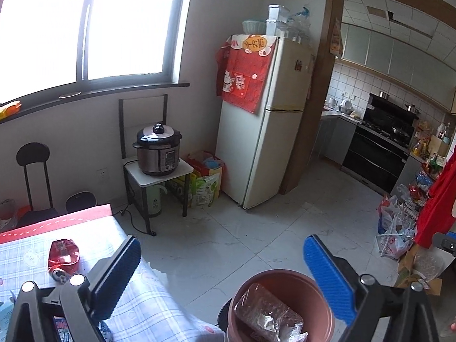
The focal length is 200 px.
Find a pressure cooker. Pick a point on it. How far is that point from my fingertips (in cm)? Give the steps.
Where the fingertips would meet: at (222, 234), depth ~ 13.1 cm
Pressure cooker: at (158, 150), depth ~ 107.9 cm
Ahead = object depth - fingertip depth = 107.9 - 13.1 = 94.8 cm
Right of the fingertips ~ -35.6 cm
Down from the fingertips ~ -20.6 cm
Distance = sqrt(ahead**2 + right**2 + down**2) = sqrt(94.8**2 + (-35.6)**2 + (-20.6)**2) = 103.3 cm
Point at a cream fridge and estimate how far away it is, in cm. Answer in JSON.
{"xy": [272, 125], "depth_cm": 131.3}
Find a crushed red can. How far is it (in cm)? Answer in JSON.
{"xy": [63, 257], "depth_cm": 31.6}
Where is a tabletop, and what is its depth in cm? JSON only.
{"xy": [163, 333], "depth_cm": 25.6}
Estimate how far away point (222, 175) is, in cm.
178.0
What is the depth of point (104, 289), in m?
0.065
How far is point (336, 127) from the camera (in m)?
2.600
